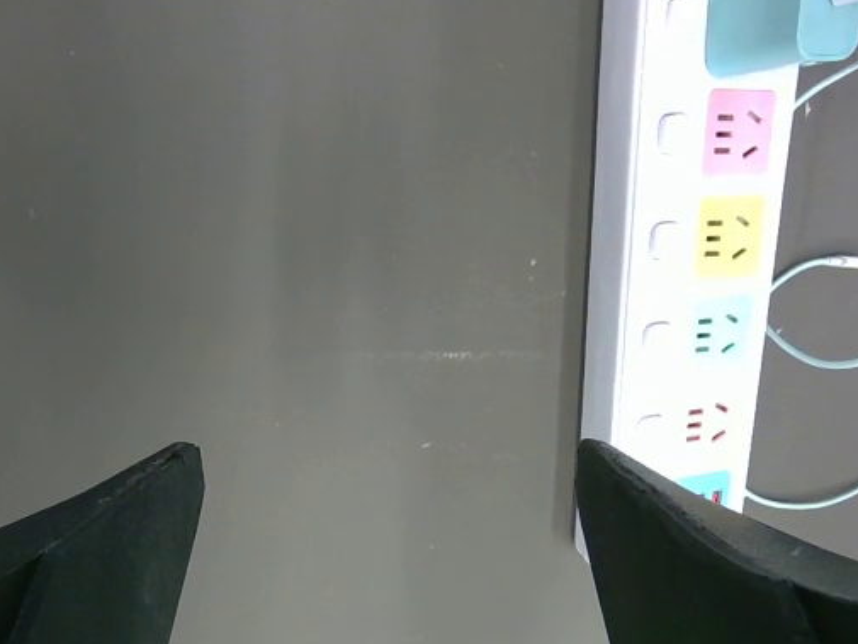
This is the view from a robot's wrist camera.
[request] Between the strip located at [612, 305] and the plug located at [773, 5], which lies closer to the gripper fingers?
[reply] The strip
